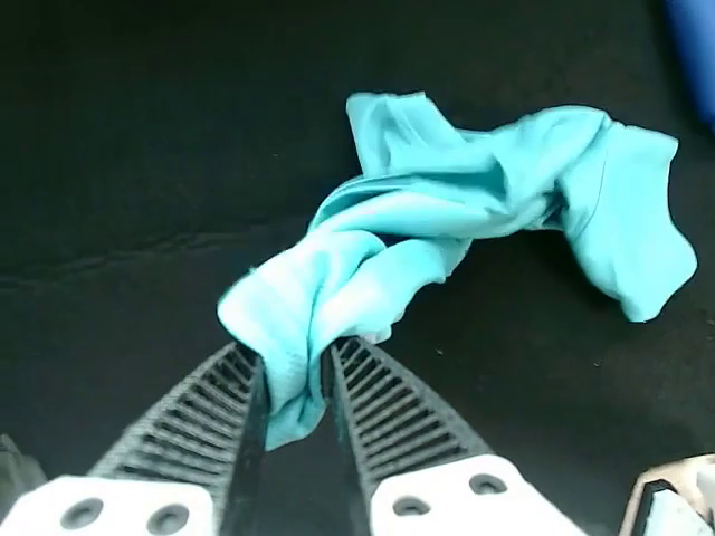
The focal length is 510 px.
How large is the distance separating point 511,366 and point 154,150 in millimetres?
271

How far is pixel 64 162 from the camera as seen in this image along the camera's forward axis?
34.6 cm

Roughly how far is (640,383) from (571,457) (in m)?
0.061

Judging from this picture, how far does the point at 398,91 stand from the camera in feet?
1.118

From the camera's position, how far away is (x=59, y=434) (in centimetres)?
30.8

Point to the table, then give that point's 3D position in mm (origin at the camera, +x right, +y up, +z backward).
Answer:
[134, 168], at (-142, 63, -344)

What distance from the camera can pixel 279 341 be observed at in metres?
0.124

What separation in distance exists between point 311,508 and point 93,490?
25.2 centimetres

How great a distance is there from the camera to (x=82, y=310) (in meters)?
0.327

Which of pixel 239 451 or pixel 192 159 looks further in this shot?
pixel 192 159

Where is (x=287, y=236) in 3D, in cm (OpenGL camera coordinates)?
(-3.7, 1.6, -32.5)

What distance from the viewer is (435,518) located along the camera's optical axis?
72 mm

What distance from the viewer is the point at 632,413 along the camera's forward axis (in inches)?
11.89

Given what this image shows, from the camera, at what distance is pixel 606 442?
299 millimetres

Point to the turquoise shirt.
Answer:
[469, 201]

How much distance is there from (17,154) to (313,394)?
12.65 inches

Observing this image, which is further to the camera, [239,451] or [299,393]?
[299,393]

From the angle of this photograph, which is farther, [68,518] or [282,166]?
[282,166]

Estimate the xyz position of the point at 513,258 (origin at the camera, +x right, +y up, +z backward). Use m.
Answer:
(0.106, 0.002, -0.320)
